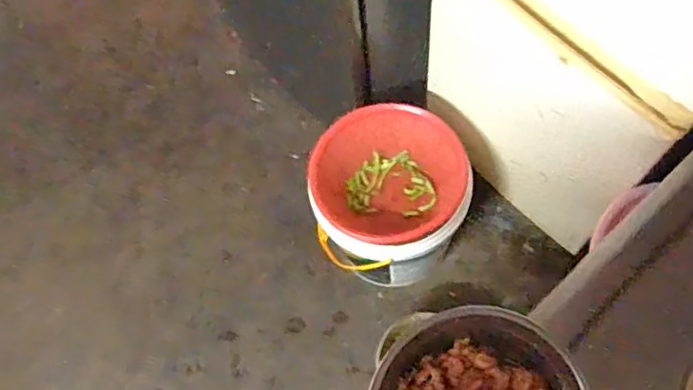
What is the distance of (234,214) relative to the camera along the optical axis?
1.59 m

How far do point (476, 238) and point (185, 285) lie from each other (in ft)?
2.49

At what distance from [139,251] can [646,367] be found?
1.29 meters

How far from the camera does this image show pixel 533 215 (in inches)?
54.69

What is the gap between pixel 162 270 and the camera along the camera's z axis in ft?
5.23

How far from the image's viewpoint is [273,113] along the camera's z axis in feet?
5.55

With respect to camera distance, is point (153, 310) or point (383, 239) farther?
point (153, 310)

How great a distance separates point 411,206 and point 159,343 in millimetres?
742

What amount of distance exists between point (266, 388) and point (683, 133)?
3.503ft

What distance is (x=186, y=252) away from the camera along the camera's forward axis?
1.60 metres

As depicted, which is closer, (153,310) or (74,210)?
(153,310)

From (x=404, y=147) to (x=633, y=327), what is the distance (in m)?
0.68

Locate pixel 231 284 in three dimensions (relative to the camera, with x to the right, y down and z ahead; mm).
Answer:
(-287, 229, 1516)

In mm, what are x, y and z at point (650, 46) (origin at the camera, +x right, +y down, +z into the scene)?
(399, -196, 743)

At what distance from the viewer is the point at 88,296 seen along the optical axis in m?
1.60

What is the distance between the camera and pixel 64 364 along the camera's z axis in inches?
60.29

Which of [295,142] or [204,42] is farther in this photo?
[204,42]

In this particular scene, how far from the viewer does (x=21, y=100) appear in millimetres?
1922

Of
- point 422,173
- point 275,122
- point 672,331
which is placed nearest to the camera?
point 672,331

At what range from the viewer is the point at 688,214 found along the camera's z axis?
74.7cm

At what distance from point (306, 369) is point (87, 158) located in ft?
2.95

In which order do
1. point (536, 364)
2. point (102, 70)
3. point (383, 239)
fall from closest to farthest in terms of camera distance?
point (536, 364) → point (383, 239) → point (102, 70)

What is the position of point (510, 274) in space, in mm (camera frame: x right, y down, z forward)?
(425, 206, 1480)
